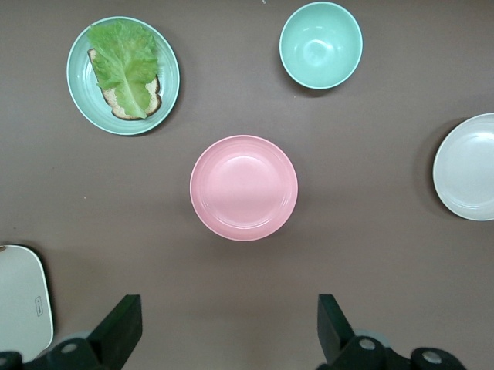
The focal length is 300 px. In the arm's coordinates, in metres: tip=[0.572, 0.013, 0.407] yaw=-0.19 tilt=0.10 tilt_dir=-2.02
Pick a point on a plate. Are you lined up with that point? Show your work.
Plate: pixel (244, 185)
Where the gripper would land: (249, 180)
Gap right in the image ≈ -0.010 m
Gap up in the image ≈ -0.010 m
Image right, in the arm's axes = (cos(yaw), sin(yaw)) = (cos(-0.19), sin(-0.19)) = (0.982, -0.189)
Image up, in the arm's axes = (-sin(yaw), cos(yaw)) = (0.189, 0.982)
Move = gap right × image right + gap up × image up = -0.010 × (0.982, -0.189) + (-0.010) × (0.189, 0.982) = (-0.012, -0.008) m
New position = tip + move = (0.572, 0.013) + (-0.012, -0.008) = (0.560, 0.005) m
Length of the move = √((-0.012)² + (-0.008)²) = 0.014 m
Lined up (within 0.02 m)? 0.014 < 0.02, so yes
